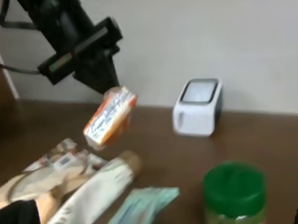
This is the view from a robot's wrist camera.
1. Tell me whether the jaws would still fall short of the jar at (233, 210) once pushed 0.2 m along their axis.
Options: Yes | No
No
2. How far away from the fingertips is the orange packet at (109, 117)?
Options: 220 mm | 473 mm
220 mm
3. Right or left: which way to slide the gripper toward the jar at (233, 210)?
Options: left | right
right
